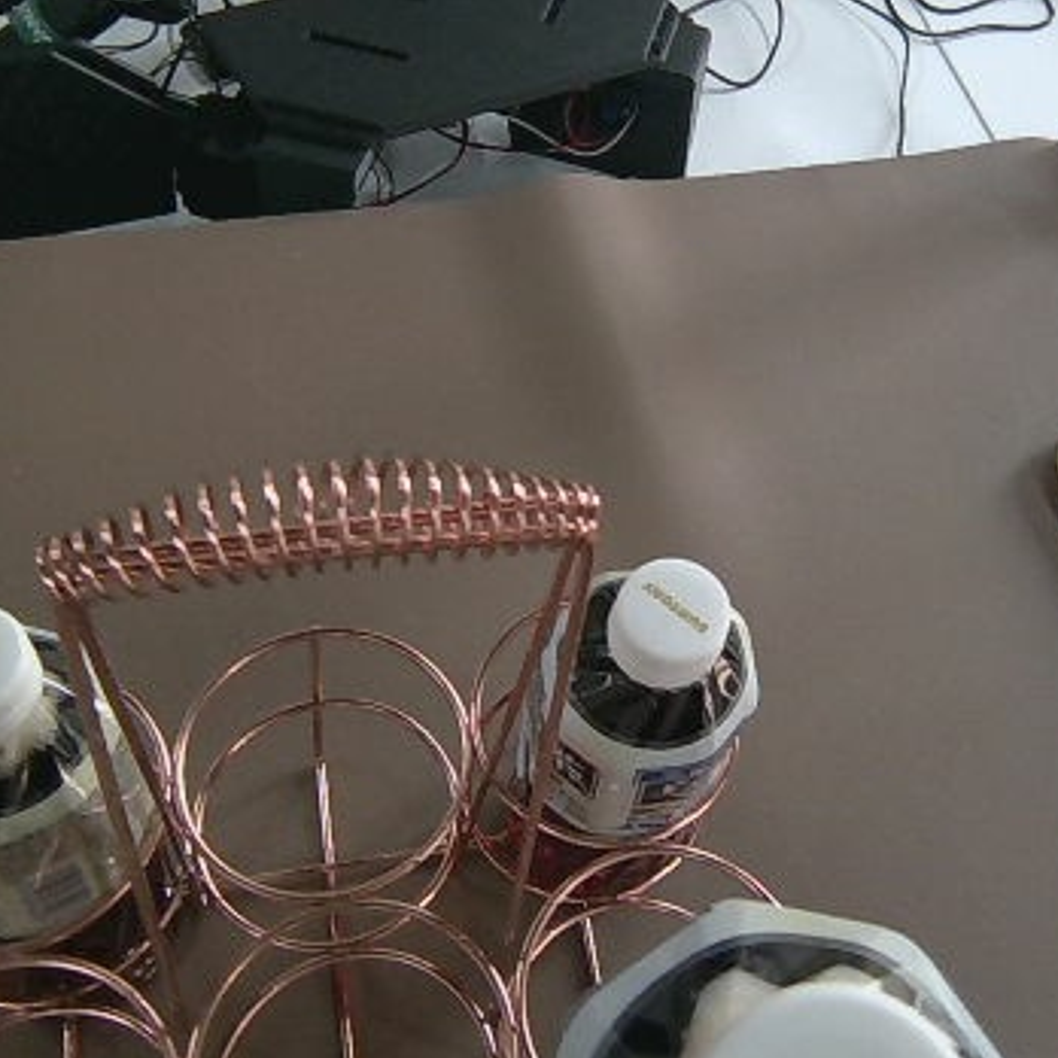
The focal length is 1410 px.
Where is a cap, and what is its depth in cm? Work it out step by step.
Position in the image: (670, 615)
Opposite edges: (647, 686), (687, 564)
Size in the image = √((687 − 647)² + (686 − 564)²) = 128 px
Real size ≈ 3.3 cm
Distance from the camera = focal length × real size / size in the image = 1410 × 3.3 / 128 = 36.4 cm
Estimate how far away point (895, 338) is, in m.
0.719
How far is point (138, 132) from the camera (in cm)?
70.2
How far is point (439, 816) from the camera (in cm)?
53.3
